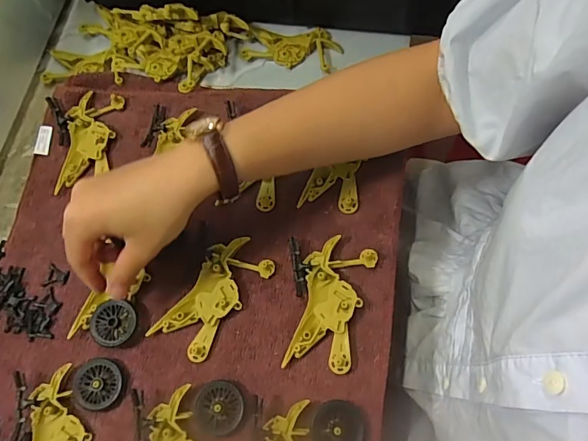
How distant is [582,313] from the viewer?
20.4cm

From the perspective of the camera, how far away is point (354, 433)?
313mm

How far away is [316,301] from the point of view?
0.346 metres

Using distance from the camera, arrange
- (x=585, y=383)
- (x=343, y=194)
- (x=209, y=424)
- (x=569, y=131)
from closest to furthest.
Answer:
1. (x=585, y=383)
2. (x=569, y=131)
3. (x=209, y=424)
4. (x=343, y=194)

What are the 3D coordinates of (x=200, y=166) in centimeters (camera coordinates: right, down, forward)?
(-6.1, -3.5, 28.5)

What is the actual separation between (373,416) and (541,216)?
0.181 m

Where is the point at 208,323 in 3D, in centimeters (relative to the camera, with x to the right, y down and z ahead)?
(-6.8, 8.1, 34.9)

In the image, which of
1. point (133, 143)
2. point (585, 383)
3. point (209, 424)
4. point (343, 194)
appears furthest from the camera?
point (133, 143)

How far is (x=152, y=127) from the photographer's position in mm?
413

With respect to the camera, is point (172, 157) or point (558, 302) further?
point (172, 157)

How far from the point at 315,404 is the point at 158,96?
31.5cm

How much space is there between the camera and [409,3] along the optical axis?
1.299 ft

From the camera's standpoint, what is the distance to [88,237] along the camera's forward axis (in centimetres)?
28.8

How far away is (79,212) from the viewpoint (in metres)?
0.282

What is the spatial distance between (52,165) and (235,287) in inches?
8.73

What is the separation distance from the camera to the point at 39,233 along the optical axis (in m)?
0.392

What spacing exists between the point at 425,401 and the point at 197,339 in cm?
20.1

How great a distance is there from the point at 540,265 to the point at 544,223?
21 millimetres

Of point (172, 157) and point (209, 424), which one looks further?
point (209, 424)

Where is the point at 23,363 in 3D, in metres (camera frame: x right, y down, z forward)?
(-0.217, 0.115, 0.352)

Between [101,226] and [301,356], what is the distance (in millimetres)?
172

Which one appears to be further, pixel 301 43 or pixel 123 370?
pixel 301 43

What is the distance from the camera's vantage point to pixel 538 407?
0.706 feet
